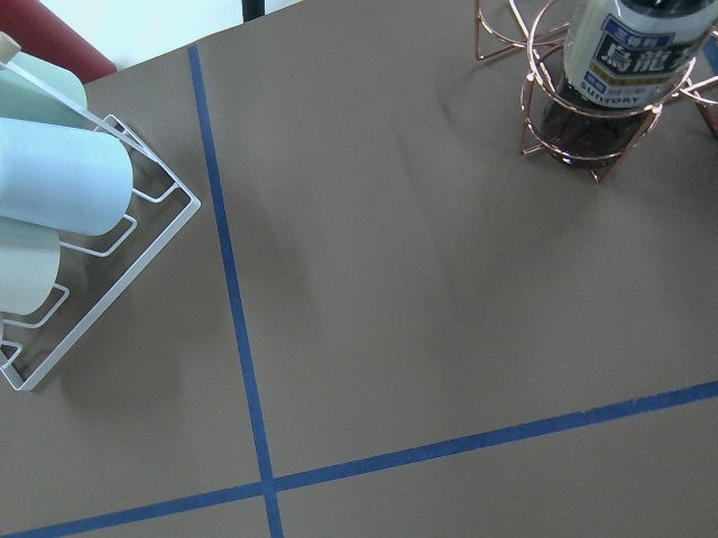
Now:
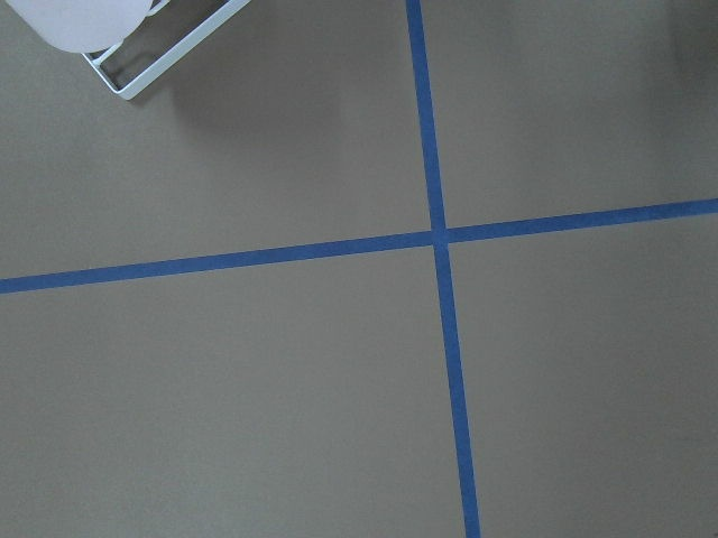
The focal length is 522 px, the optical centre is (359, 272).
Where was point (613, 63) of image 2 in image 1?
[398, 312]
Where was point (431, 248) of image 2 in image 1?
[262, 498]
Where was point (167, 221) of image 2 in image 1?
[56, 489]
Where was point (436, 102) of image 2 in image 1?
[257, 364]
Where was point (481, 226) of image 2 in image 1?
[302, 474]
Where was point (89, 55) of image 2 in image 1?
[4, 358]
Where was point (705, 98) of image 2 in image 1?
[484, 332]
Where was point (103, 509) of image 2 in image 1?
out of view
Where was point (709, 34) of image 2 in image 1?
[479, 274]
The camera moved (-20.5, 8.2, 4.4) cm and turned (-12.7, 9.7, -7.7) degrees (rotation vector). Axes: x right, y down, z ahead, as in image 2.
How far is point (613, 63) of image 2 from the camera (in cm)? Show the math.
Match in image 1: (398, 312)
Lens distortion: small
Corrected for the turn = (398, 312) rotated by (12.7, -9.7, 7.7) degrees = (311, 195)
Parallax in x = 311 - 613 = -302 px
Pixels from centre = 311 - 359 = -48 px
Depth = (focal length * move right - pixels from centre * move ahead) / parallax = (522 * (-20.5) - (-48) * 4.4) / (-302) = (-10701 - (-211.2)) / (-302) = -10489.8 / (-302) = 34.7 cm
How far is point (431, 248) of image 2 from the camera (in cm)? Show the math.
Match in image 1: (262, 498)
Lens distortion: small
Corrected for the turn = (262, 498) rotated by (12.7, -9.7, 7.7) degrees = (154, 358)
Parallax in x = 154 - 431 = -277 px
Pixels from centre = 154 - 359 = -205 px
Depth = (focal length * move right - pixels from centre * move ahead) / parallax = (522 * (-20.5) - (-205) * 4.4) / (-277) = (-10701 - (-902)) / (-277) = -9799 / (-277) = 35.4 cm
